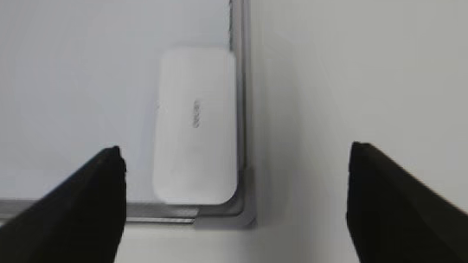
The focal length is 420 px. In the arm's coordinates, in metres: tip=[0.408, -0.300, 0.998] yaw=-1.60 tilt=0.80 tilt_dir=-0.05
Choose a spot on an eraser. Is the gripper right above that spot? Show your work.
Eraser: at (195, 125)
Spot straight below the gripper: (223, 221)
Offset right in the image ~ -0.021 m
Offset up in the image ~ 0.071 m
Image right, in the arm's axes = (cos(yaw), sin(yaw)) = (cos(-1.60), sin(-1.60)) = (-0.029, -1.000)
Image up, in the arm's axes = (-sin(yaw), cos(yaw)) = (1.000, -0.029)
Move = offset right * image right + offset up * image up = -0.021 * (-0.029, -1.000) + 0.071 * (1.000, -0.029) = (0.072, 0.019) m
Goal = tip + move = (0.408, -0.300) + (0.072, 0.019) = (0.480, -0.281) m
Distance to move = sqrt(0.072**2 + 0.019**2) = 0.074 m
Lined up (within 0.02 m)? 0.074 >= 0.02, so no
